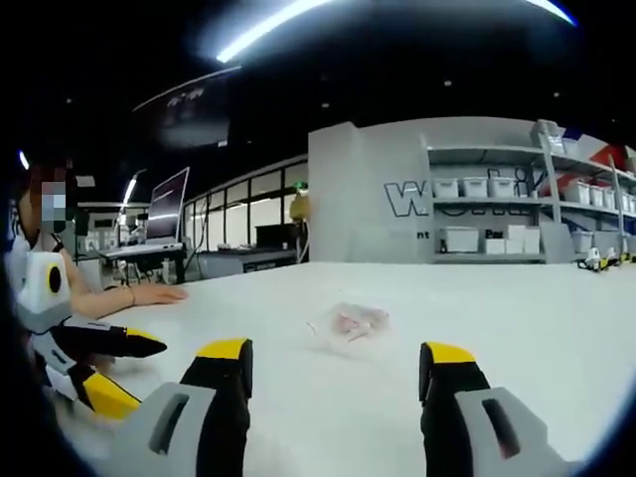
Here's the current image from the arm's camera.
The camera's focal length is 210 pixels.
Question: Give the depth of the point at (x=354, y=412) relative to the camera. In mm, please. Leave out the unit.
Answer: 123

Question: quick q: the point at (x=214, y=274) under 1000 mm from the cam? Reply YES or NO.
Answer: NO

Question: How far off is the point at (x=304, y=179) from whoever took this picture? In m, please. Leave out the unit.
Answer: 4.351

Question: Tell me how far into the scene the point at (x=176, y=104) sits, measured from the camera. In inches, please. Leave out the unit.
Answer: 19.4

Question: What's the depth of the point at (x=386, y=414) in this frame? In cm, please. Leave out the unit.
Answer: 11.6

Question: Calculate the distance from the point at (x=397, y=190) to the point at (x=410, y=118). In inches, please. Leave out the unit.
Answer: 59.5

